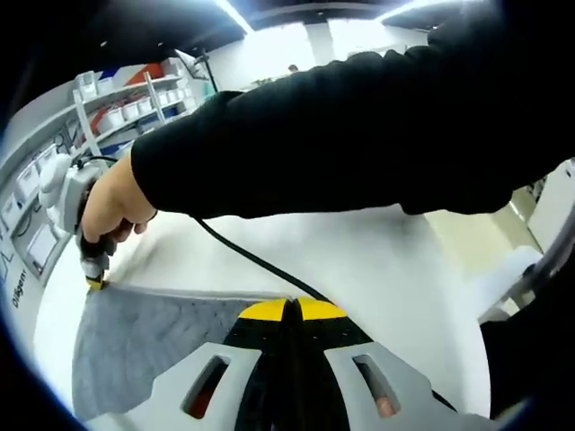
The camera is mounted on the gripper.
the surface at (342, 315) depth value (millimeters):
86
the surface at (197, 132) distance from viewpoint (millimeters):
90
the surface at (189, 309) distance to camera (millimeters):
131
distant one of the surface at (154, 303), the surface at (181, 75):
surface at (181, 75)
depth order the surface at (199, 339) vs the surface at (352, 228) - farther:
surface at (352, 228)
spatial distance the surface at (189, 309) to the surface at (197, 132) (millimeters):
137
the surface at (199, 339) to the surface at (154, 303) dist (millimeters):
74
